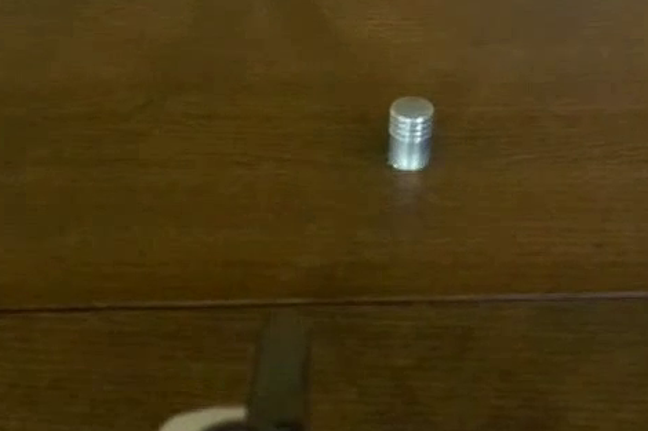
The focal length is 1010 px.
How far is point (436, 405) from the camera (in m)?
0.21
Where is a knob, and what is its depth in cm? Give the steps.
Location: (411, 132)
Endpoints: (411, 97), (411, 171)
Size in pixels = 171 − 97 = 74 px
Real size ≈ 2.0 cm
Depth = focal length × real size ÷ size in pixels = 1010 × 2.0 ÷ 74 = 27.3 cm
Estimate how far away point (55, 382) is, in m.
0.22
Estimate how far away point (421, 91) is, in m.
0.31
